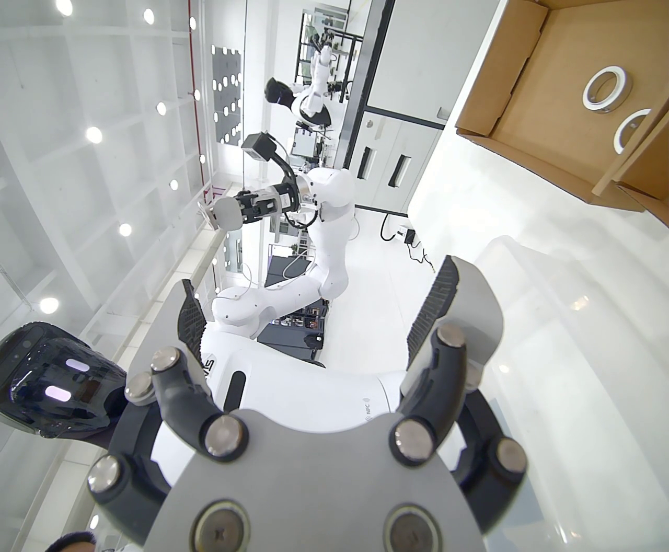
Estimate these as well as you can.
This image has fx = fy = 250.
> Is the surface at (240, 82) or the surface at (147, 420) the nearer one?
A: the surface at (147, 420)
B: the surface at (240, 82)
A
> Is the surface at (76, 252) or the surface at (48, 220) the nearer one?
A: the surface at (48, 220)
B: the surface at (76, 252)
A
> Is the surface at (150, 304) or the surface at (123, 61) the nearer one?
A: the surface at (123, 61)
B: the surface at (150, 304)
A
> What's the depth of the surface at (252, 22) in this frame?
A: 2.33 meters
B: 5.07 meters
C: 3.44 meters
B
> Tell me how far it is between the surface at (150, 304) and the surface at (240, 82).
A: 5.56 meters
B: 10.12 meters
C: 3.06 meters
A
